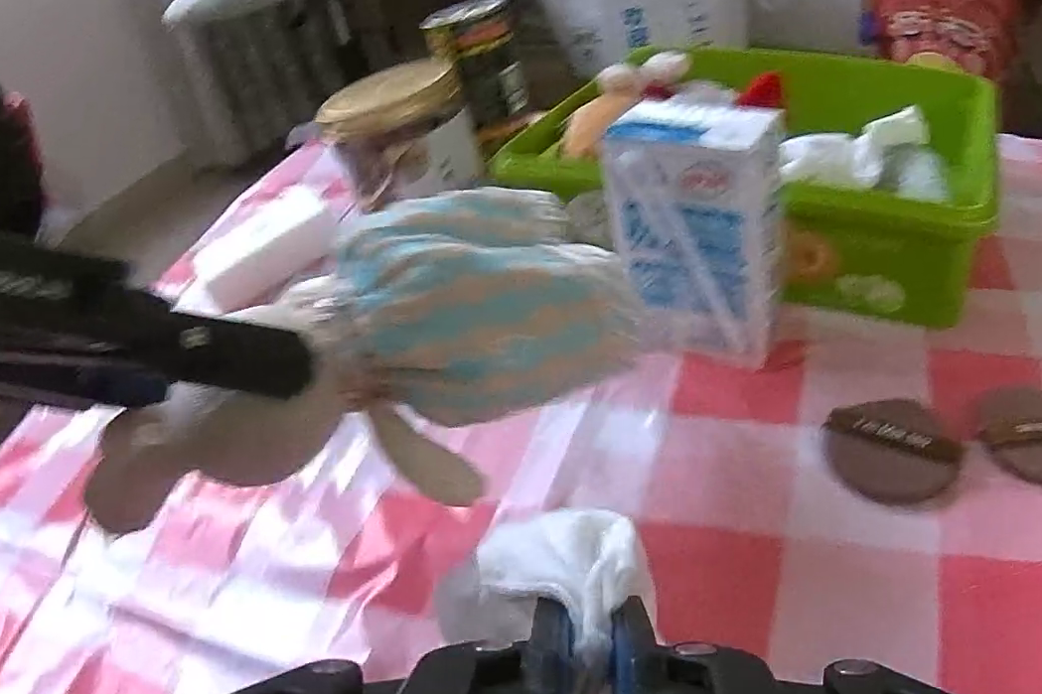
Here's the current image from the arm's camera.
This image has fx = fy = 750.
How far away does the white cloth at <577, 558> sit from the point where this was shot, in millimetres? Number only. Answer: 133
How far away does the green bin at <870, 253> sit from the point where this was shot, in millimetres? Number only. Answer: 300
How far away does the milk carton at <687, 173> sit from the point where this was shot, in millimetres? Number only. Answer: 261
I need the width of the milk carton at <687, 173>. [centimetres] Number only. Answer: 6.8
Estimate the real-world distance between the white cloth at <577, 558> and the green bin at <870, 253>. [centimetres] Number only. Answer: 23.4
